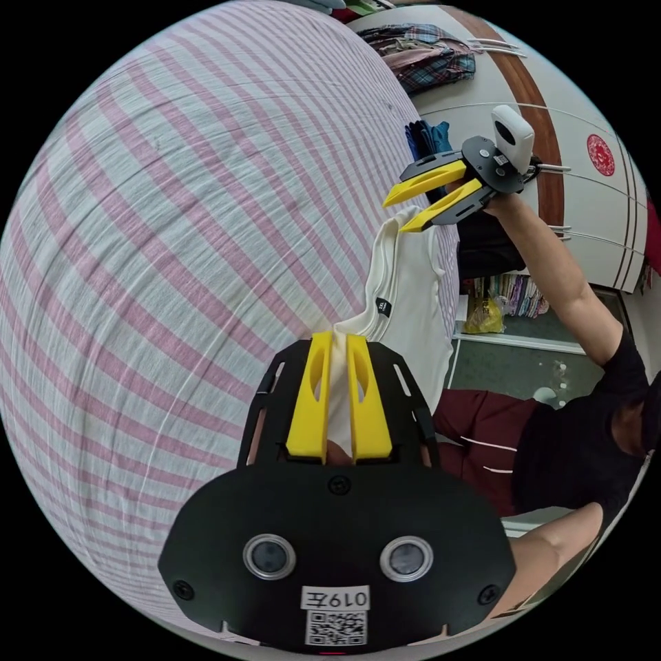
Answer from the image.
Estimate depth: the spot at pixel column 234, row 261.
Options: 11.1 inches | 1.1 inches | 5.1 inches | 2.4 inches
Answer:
5.1 inches
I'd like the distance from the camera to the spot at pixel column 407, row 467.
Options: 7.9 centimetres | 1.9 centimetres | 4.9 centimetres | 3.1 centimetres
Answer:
4.9 centimetres
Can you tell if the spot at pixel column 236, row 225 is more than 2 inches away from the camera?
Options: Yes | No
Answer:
Yes
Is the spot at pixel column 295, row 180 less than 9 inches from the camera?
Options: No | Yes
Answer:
Yes
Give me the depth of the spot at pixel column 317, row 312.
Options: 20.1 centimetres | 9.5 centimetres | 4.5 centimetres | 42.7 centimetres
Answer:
20.1 centimetres
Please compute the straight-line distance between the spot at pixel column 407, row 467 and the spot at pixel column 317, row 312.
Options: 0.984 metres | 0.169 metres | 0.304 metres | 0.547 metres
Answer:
0.169 metres
